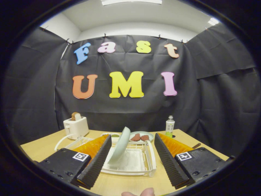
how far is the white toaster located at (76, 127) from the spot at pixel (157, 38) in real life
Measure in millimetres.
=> 1513 millimetres.
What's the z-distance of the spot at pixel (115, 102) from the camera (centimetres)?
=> 85.2 centimetres.
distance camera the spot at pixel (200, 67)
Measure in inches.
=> 29.4 inches.
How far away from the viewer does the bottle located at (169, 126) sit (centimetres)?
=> 49.8 centimetres.
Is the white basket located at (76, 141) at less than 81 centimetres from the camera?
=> Yes.
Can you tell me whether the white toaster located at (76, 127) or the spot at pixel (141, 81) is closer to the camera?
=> The white toaster located at (76, 127).
